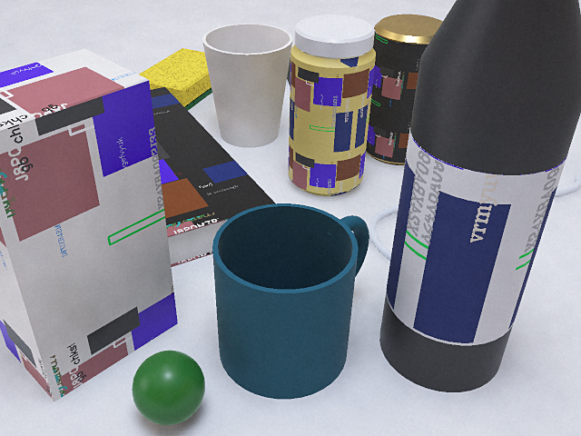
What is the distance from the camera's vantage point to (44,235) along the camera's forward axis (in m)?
0.30

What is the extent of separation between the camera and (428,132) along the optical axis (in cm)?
29.3

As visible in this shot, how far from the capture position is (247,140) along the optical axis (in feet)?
1.96

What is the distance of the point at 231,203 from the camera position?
1.556 feet

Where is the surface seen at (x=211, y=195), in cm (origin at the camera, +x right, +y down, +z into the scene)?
(-6.2, -1.7, 48.3)

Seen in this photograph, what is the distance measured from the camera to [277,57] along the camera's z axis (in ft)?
1.80

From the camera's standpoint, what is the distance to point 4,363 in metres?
0.38

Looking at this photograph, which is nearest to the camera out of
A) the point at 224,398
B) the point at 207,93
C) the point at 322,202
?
the point at 224,398

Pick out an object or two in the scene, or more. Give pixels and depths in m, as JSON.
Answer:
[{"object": "cup", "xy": [248, 80], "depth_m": 0.553}, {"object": "box", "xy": [61, 210], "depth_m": 0.304}, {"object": "ball", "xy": [168, 387], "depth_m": 0.323}, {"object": "mug", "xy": [286, 323], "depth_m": 0.326}]

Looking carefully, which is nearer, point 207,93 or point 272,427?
point 272,427

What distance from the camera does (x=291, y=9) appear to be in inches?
37.75

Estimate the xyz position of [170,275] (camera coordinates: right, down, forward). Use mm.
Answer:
(-74, 36, 383)

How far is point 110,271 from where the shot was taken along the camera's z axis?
0.34m

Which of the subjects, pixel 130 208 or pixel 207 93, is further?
pixel 207 93

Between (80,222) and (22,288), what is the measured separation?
0.04m

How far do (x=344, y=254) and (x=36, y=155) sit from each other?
0.18m

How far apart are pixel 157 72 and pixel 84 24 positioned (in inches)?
10.95

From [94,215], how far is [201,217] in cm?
14.3
